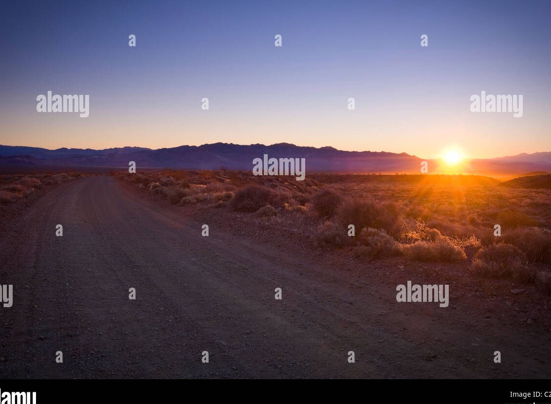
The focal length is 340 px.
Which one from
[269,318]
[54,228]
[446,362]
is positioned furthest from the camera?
[54,228]

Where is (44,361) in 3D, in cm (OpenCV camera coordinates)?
(-280, 193, 425)

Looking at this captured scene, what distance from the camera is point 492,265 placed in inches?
264

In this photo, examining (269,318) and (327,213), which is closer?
(269,318)

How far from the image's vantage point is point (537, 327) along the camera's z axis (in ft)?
16.6

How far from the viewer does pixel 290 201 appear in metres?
18.1

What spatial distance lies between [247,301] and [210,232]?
648 centimetres

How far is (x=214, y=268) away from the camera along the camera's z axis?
8.27 metres

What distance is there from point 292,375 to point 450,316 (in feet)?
10.0

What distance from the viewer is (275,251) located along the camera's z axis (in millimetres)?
9765

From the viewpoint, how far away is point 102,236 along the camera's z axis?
458 inches

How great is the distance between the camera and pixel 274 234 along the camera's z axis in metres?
11.4

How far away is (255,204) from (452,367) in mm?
11974

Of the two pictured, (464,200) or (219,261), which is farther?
(464,200)

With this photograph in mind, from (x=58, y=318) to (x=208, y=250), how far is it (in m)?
4.70

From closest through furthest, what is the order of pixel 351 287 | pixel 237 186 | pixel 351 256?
1. pixel 351 287
2. pixel 351 256
3. pixel 237 186

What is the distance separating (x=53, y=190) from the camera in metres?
29.9

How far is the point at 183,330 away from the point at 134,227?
916 centimetres

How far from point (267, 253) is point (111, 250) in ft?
14.5

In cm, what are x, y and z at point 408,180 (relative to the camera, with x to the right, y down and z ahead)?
(3033, -482, 7783)

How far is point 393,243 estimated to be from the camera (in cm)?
851

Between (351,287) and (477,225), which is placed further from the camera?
(477,225)

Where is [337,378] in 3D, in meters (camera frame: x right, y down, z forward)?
(0.71, 2.03, 4.02)
